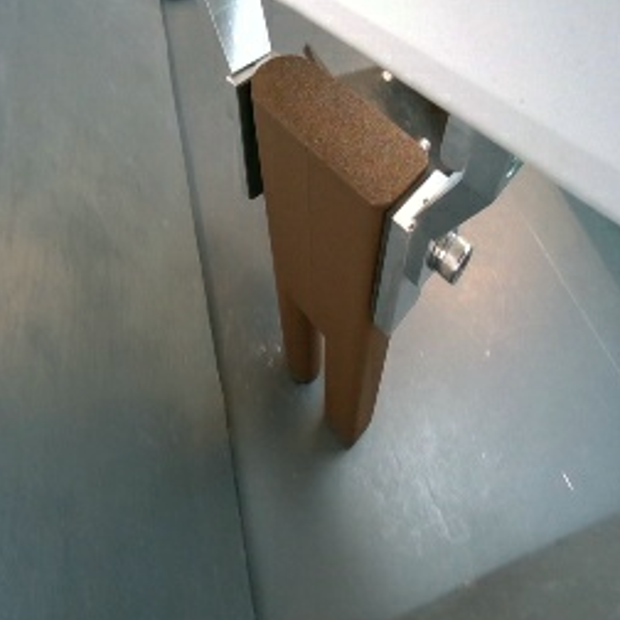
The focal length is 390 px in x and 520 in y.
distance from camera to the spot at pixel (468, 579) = 8.0 inches.
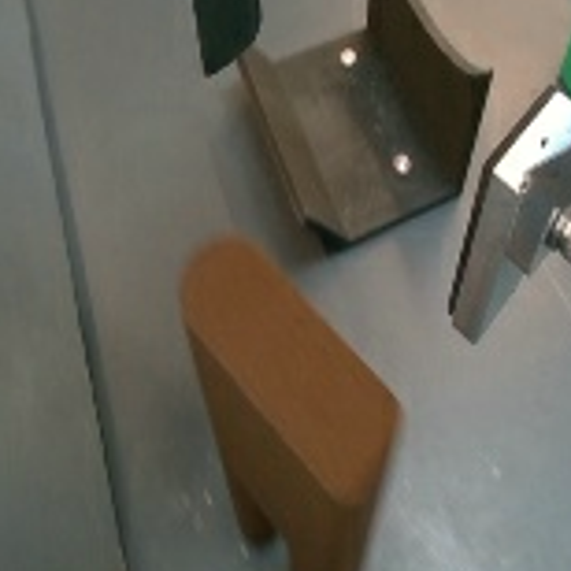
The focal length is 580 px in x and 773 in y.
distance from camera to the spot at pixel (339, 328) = 12.3 inches.
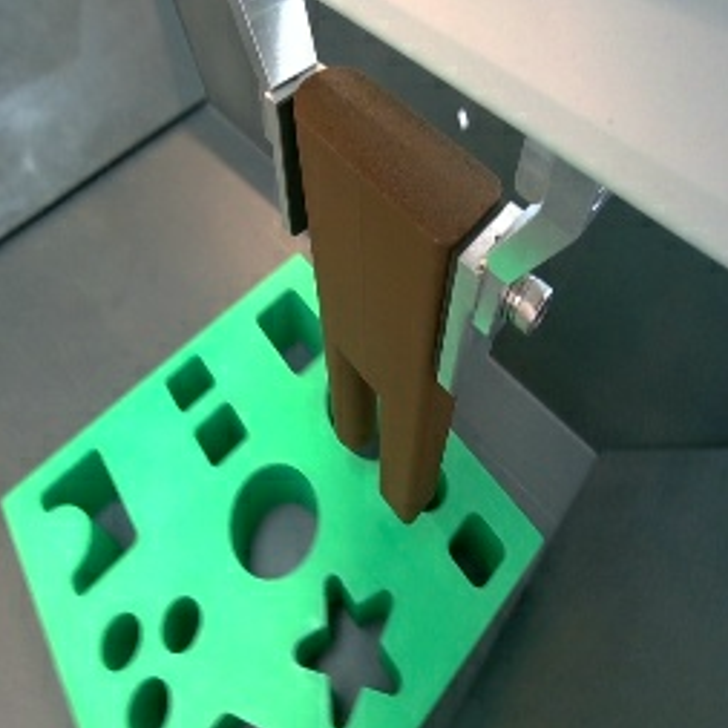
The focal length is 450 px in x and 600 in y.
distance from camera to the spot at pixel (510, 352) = 13.9 inches.
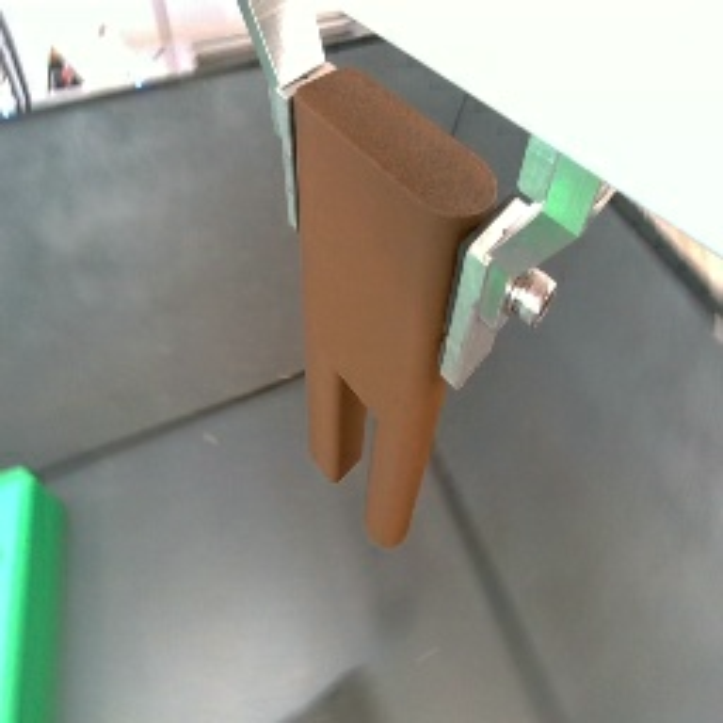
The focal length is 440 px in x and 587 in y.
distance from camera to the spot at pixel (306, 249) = 6.3 inches.
